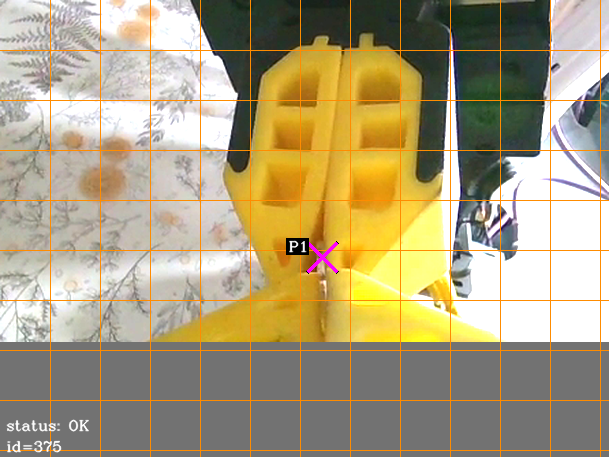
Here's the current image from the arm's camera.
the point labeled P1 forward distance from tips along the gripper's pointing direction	1.7 cm.
